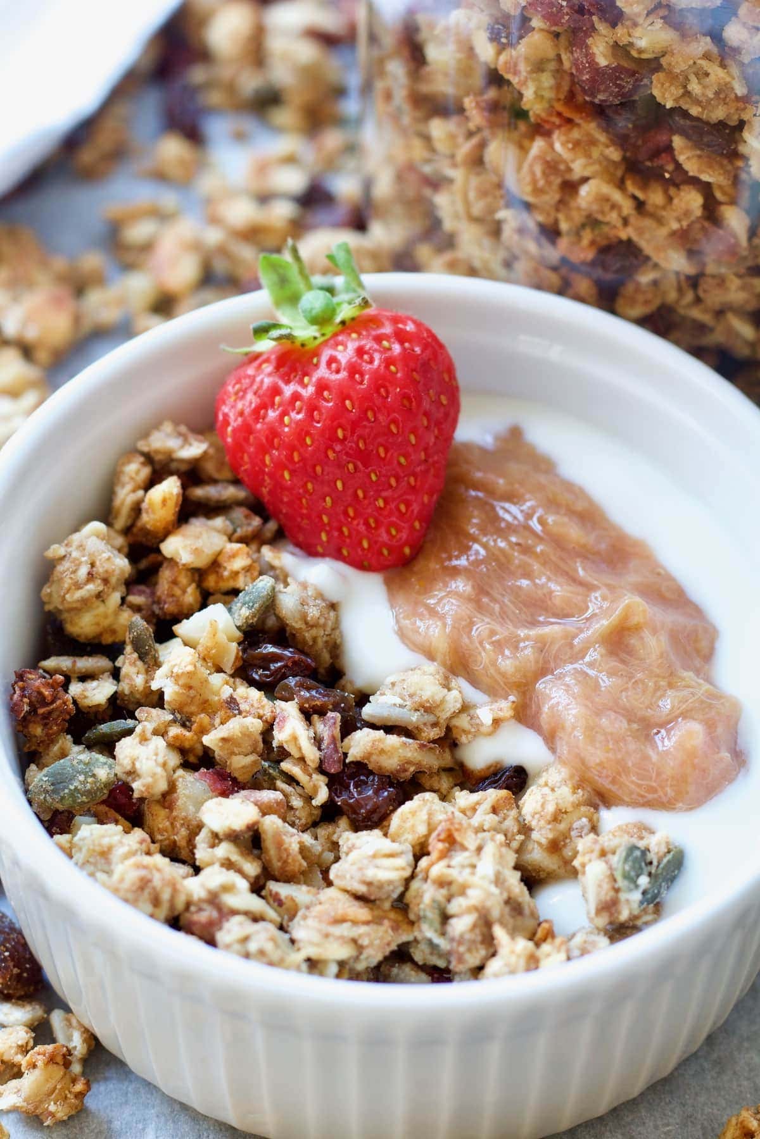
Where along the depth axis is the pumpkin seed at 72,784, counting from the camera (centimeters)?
26.2 cm

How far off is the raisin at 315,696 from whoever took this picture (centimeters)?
27.6 cm

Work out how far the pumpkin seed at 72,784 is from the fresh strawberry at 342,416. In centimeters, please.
6.3 cm

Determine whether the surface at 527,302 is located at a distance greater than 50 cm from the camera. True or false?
False

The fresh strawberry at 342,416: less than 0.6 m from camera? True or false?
True

